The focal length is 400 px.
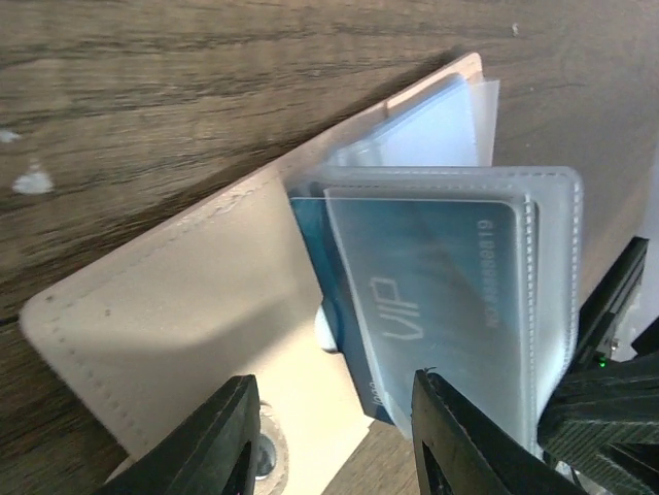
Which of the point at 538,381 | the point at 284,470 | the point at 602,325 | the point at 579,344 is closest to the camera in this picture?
the point at 538,381

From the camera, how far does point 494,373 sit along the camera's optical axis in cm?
9.4

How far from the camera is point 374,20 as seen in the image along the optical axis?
0.116 metres

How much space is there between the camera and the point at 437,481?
0.263 feet

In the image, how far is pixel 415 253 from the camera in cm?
8.7

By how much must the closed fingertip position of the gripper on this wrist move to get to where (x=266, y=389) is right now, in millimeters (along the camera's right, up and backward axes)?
(-19, -2, -13)

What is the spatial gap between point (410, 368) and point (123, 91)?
93 mm

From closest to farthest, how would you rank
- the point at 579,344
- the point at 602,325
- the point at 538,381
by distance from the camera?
the point at 538,381, the point at 579,344, the point at 602,325

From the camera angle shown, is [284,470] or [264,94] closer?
[264,94]

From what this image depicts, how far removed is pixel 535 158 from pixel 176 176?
0.204 m

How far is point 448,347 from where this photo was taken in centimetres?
9.8

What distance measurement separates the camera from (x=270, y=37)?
0.305 ft

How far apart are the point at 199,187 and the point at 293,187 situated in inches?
0.97

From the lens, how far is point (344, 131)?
113 millimetres

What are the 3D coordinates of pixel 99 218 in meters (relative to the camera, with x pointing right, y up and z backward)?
(-0.044, 0.006, -0.075)

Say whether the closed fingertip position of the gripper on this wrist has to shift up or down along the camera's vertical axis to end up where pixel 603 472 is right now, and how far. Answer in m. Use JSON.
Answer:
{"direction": "down", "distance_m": 0.025}

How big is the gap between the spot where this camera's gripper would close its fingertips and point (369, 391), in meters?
0.038

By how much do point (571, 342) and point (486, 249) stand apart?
0.036m

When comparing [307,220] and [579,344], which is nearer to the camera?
[307,220]

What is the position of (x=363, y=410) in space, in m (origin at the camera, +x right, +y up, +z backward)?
(0.011, -0.055, -0.140)

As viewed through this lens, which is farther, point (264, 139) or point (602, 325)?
point (602, 325)

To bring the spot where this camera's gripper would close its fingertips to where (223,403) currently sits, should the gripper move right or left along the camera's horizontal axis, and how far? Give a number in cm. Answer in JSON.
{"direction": "left", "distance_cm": 2.1}

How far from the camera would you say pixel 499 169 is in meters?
0.073

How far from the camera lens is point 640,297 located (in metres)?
0.615

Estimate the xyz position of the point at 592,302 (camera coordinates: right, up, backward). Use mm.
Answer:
(278, -55, -429)

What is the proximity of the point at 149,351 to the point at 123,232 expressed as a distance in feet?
0.084

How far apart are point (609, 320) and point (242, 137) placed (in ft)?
1.590
